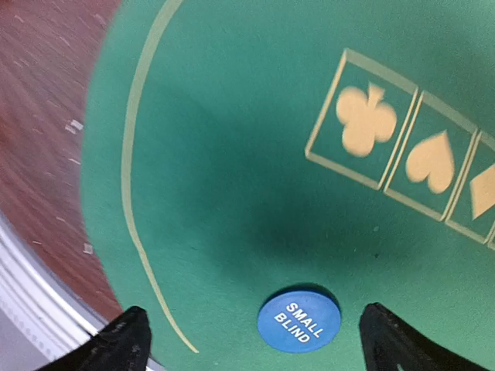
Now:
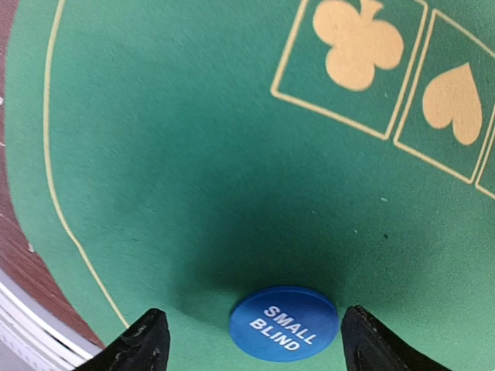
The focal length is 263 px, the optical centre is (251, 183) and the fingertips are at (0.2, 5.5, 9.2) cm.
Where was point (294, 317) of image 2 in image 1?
[308, 313]
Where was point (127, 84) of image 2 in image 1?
[201, 134]
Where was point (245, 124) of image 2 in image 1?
[285, 174]
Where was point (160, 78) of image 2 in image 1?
[228, 134]
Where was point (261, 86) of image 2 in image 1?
[298, 151]
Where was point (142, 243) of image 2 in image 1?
[199, 251]
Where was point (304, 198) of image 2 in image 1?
[321, 226]
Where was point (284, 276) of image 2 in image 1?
[302, 281]
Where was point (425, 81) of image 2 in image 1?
[409, 147]
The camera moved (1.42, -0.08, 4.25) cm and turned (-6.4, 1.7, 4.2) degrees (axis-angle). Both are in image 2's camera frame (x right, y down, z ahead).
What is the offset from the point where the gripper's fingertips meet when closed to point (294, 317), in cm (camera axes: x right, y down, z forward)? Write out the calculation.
Match in image 1: (308, 313)
Lens distortion: significant, but it mostly cancels in the depth
Corrected for the turn = (308, 313) rotated by (6.4, -1.7, -4.2) degrees = (305, 274)
Parallax in y = 274 − 317 = -43 px
Pixels from centre = 274 − 183 = 91 px
Depth = (focal length × move down − pixels from centre × move ahead) / parallax = (263 × (-0.08) − 91 × 4.25) / (-43) = (-21.04 − 386.75) / (-43) = -407.79 / (-43) = 9.5 cm
Right of the camera ≈ 1.7 cm
Down from the camera ≈ 5.4 cm
From the fingertips = (right, down, depth) − fingertips = (1.7, 5.4, 9.5) − (0.2, 5.5, 9.2) = (1.5, -0.1, 0.3) cm
Between the fingers? yes
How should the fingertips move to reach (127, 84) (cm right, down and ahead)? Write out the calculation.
Match in image 1: (201, 134)
Lens distortion: too large to triangulate
Depth by eye ≈ 8.3 cm
Right of the camera ≈ -4.4 cm
Down from the camera ≈ -3.6 cm
From the fingertips = (right, down, depth) − fingertips = (-4.4, -3.6, 8.3) − (0.2, 5.5, 9.2) = (-4.6, -9.1, -0.9) cm
Between the fingers? no
